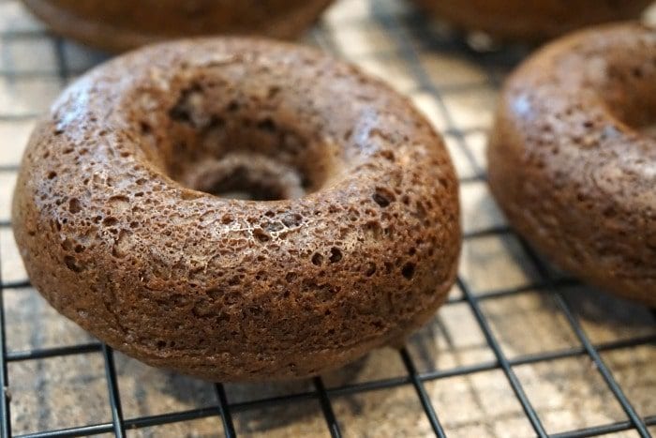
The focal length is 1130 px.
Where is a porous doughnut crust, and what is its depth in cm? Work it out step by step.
Location: (238, 252)
Opposite edges: (17, 188), (459, 230)
Span in pixels = √((459 − 17)² + (230 − 188)²) = 444 px
True span ≈ 7.9 cm
Depth = focal length × true span ÷ span in pixels = 1130 × 7.9 ÷ 444 = 20.1 cm
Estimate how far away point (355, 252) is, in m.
0.20
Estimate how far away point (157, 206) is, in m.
0.20
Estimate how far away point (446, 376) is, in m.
0.22
